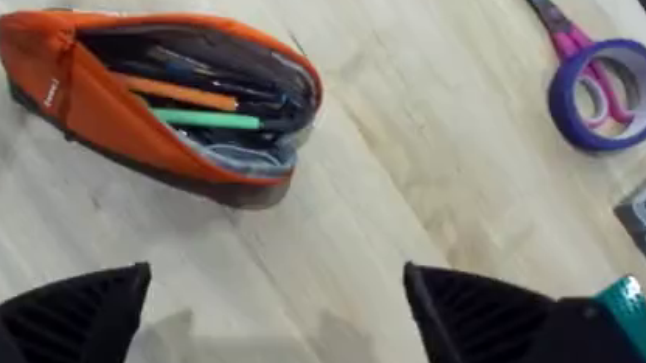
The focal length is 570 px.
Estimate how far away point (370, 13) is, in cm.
49.8
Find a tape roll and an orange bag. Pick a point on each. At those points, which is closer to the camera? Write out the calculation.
Tape roll: pixel (623, 55), depth ~ 50.6 cm
Orange bag: pixel (64, 47), depth ~ 35.2 cm
Depths: 35.2 < 50.6
Answer: orange bag
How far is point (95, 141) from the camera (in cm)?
41.0
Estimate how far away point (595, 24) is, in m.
0.54
